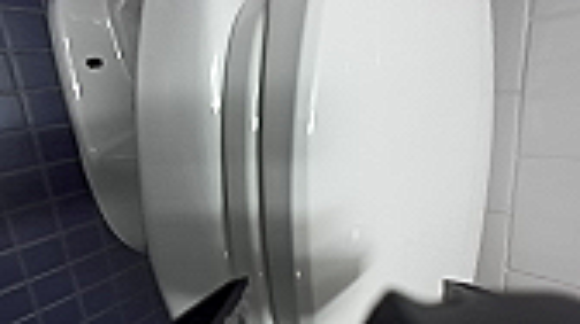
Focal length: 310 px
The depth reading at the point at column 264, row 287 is 14.1 centimeters.
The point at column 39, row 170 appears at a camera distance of 43.8 centimeters.
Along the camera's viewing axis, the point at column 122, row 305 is 54.1 centimeters out.
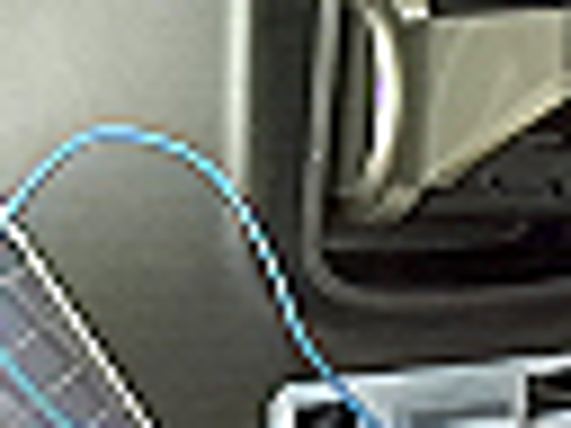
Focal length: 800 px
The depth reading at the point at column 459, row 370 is 48.6 centimeters.
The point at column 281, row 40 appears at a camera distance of 41.8 centimeters.
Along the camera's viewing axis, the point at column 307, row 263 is 42.3 centimeters out.
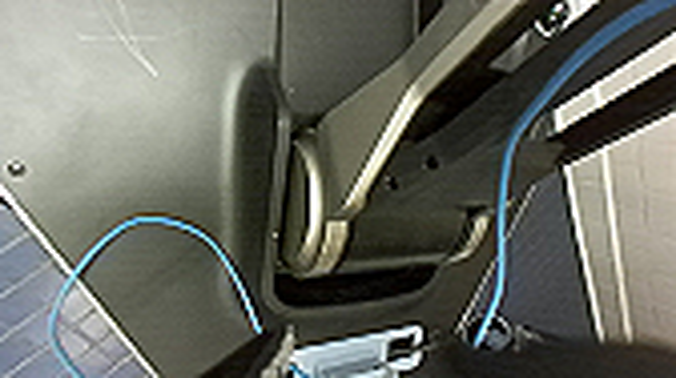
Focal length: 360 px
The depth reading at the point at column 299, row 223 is 29.7 centimeters.
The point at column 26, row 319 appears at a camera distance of 57.7 centimeters.
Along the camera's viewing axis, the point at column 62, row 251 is 27.5 centimeters out.
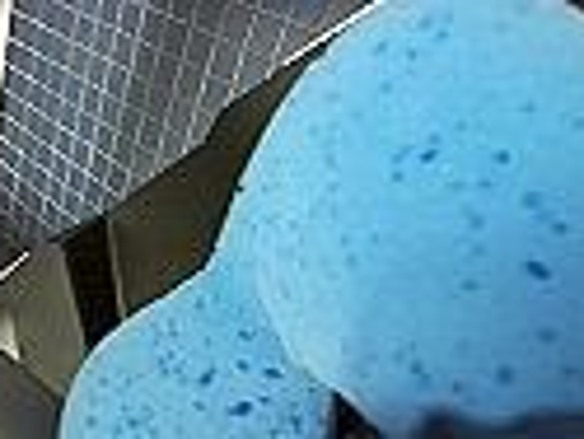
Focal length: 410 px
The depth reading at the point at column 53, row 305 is 39.3 centimeters.
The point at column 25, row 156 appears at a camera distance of 87.5 centimeters.
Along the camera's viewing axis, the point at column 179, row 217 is 35.0 centimeters out.
